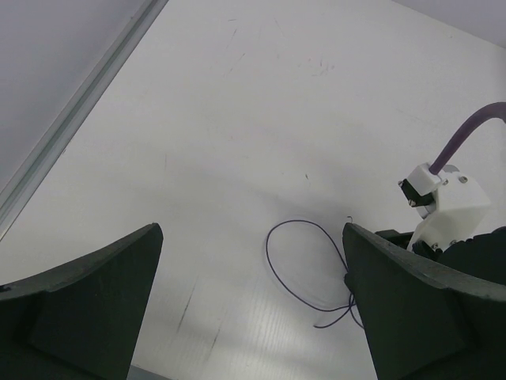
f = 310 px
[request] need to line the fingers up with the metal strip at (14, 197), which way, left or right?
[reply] left
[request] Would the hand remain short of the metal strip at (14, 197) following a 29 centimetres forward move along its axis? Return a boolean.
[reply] false
